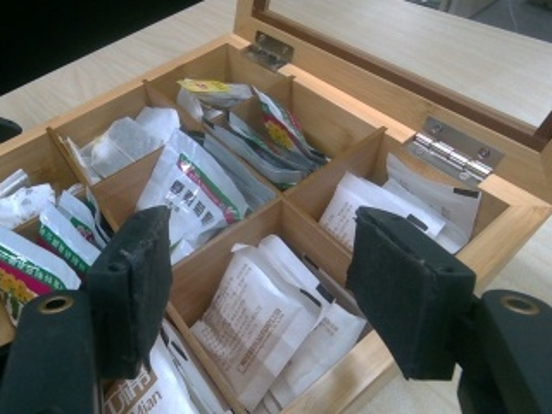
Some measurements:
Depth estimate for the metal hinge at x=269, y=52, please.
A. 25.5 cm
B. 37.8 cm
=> A
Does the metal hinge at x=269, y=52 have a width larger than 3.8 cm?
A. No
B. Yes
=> A
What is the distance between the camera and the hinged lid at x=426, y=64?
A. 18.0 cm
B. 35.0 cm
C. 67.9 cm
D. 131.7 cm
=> B
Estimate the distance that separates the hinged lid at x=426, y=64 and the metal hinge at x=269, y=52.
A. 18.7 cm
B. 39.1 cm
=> A
